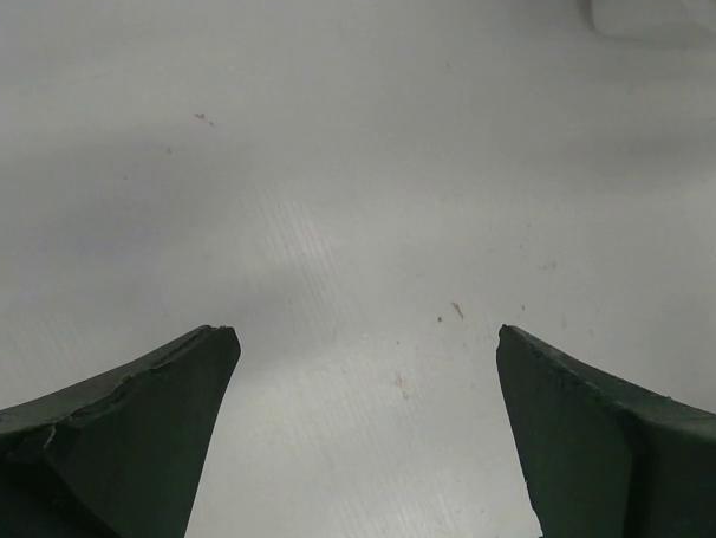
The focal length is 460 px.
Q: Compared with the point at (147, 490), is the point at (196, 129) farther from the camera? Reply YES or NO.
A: YES
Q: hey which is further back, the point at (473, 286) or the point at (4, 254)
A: The point at (473, 286).
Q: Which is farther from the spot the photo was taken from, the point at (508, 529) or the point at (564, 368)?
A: The point at (508, 529) is farther.
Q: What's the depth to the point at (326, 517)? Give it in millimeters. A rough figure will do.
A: It's roughly 322 mm from the lens.
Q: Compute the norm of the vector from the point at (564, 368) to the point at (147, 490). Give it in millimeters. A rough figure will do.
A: About 94 mm.
